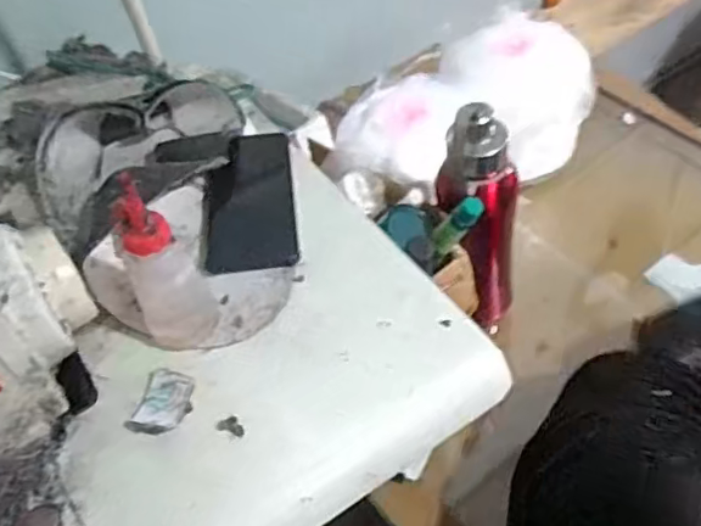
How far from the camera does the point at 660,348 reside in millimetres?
647

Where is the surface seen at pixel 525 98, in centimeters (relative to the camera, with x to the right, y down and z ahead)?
(21.8, -20.6, 86.5)

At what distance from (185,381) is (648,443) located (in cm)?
39.3

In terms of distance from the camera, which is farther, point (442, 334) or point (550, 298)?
point (550, 298)

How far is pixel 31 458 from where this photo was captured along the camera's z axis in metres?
0.47

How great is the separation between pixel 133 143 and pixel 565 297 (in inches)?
19.66

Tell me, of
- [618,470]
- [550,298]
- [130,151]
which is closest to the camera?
[618,470]

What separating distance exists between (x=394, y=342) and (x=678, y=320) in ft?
1.04

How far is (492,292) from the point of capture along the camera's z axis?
76.5 centimetres

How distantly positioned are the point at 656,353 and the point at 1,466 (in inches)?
21.66

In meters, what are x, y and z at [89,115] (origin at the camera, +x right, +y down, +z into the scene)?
(-0.251, -0.142, 0.668)

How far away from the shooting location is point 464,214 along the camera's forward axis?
61.9 centimetres

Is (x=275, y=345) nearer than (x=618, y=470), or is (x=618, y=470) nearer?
(x=275, y=345)

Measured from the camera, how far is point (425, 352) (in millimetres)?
505

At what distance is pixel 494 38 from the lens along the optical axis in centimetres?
84.7

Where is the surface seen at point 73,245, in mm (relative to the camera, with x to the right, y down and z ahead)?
(-250, -16, 625)

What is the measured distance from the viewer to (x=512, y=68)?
0.86 metres

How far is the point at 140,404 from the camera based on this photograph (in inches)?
19.46

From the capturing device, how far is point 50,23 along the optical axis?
823 mm

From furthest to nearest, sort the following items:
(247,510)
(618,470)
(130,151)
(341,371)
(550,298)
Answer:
(550,298)
(130,151)
(618,470)
(341,371)
(247,510)

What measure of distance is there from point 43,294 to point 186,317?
100mm

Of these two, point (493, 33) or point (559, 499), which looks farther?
point (493, 33)

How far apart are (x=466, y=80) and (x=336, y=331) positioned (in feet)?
1.47
